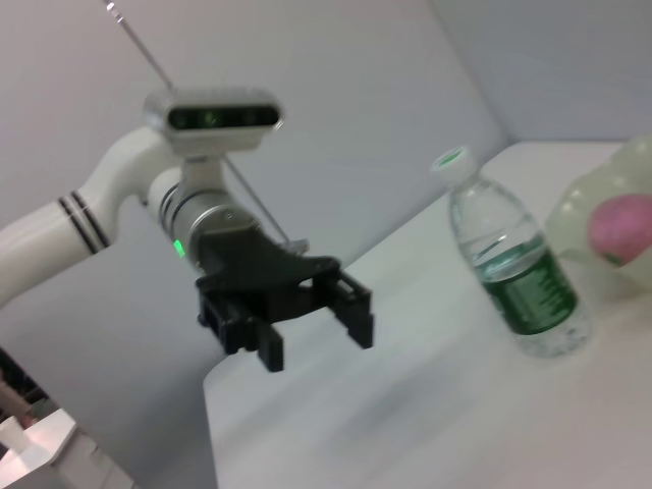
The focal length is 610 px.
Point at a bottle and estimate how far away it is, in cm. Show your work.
Pixel: (514, 265)
Opposite edges: (449, 152), (565, 354)
Apparent size = √((565 − 449)² + (354 − 152)²) = 233 px
True size ≈ 18.1 cm
Distance from the camera = focal length × true size ÷ apparent size = 610 × 18.1 ÷ 233 = 47.4 cm
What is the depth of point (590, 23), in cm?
66.1
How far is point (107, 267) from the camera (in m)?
0.850
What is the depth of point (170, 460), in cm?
92.6
